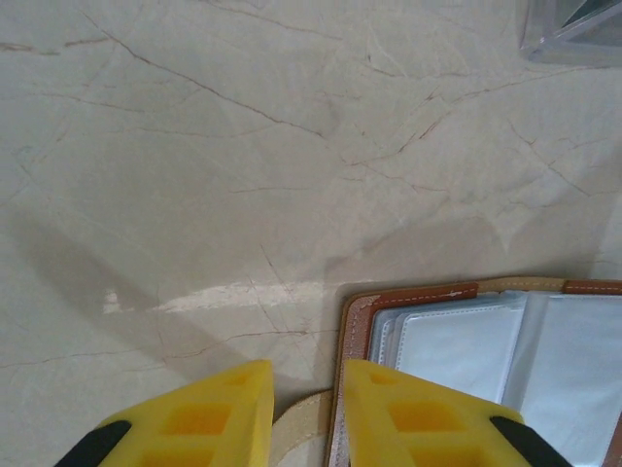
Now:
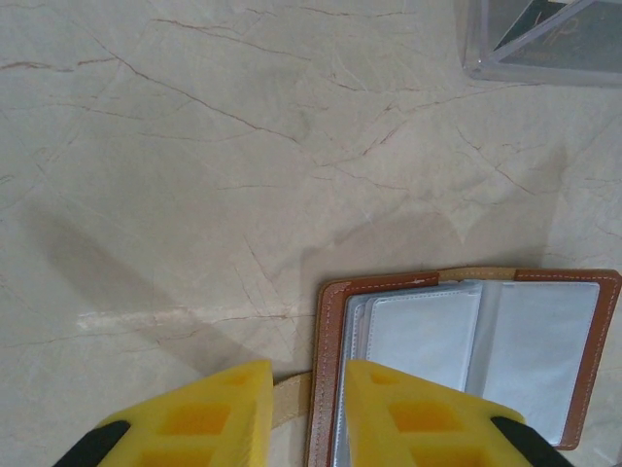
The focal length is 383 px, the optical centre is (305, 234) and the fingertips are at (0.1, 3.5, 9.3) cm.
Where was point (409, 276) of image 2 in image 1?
[445, 288]
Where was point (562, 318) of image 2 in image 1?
[613, 335]
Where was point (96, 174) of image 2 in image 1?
[90, 176]
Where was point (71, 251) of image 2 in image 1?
[64, 263]
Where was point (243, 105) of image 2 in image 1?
[261, 94]
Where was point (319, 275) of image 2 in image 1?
[344, 288]
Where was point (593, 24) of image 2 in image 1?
out of view
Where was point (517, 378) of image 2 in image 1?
[559, 399]
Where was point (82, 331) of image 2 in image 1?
[79, 350]
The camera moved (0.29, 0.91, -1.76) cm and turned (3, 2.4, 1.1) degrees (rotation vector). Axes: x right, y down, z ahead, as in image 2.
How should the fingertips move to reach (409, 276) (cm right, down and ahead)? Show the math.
Match in image 1: (445, 288)
Lens distortion: small
Without the rotation = (445, 288) rotated by (-3, -2.4, -1.1) degrees = (429, 305)
Shift in y = 305 − 276 = 29 px
Pixels from centre = 305 − 234 = 71 px
Depth = (focal length × move down − pixels from centre × move ahead) ÷ shift = (383 × 0.91 − 71 × (-1.76)) ÷ 29 = (348.53 − (-124.96)) ÷ 29 = 473.49 ÷ 29 = 16.3 cm
Right of the camera = (x − centre x) × depth ÷ focal length = (409 − 305) × 16.3 ÷ 383 = 4.4 cm
Down from the camera = (y − centre y) × depth ÷ focal length = (276 − 234) × 16.3 ÷ 383 = 1.8 cm
Offset = (right, down, depth) − fingertips = (4.4, 1.8, 16.3) − (0.1, 3.5, 9.3) = (4.3, -1.7, 7.0) cm
Between the fingers? no
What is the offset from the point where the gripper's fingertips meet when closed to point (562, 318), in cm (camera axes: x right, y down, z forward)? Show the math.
Match in image 1: (613, 335)
Lens distortion: small
Without the rotation = (613, 335) rotated by (-3, -2.4, -1.1) degrees = (594, 347)
Shift in x = 594 − 562 = 32 px
Pixels from centre = 594 − 305 = 289 px
Depth = (focal length × move right − pixels from centre × move ahead) ÷ shift = (383 × 0.29 − 289 × (-1.76)) ÷ 32 = (111.07 − (-508.64)) ÷ 32 = 619.71 ÷ 32 = 19.4 cm
Right of the camera ≈ 13.2 cm
Down from the camera ≈ 4.3 cm
Offset = (right, down, depth) − fingertips = (13.2, 4.3, 19.4) − (0.1, 3.5, 9.3) = (13.1, 0.8, 10.1) cm
Between the fingers? no
